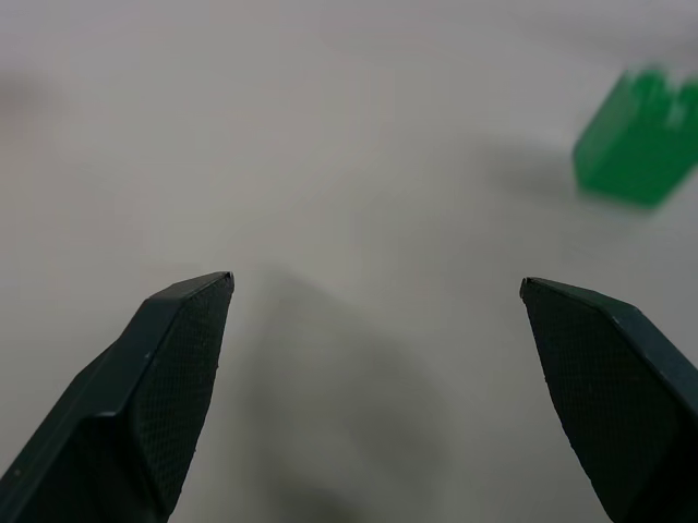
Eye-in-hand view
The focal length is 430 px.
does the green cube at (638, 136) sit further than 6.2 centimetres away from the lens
Yes.
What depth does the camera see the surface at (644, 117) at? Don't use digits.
Fourteen centimetres.
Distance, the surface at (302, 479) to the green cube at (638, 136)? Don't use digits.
Fifteen centimetres.
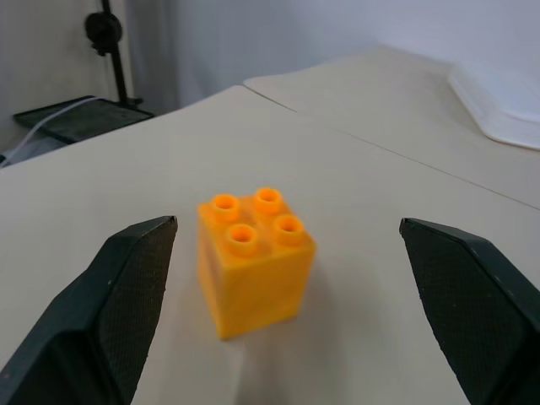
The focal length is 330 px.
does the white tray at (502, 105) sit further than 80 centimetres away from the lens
No.
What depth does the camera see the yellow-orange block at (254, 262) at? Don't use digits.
Ten centimetres.
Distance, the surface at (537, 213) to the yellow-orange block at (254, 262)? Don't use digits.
Twenty centimetres.
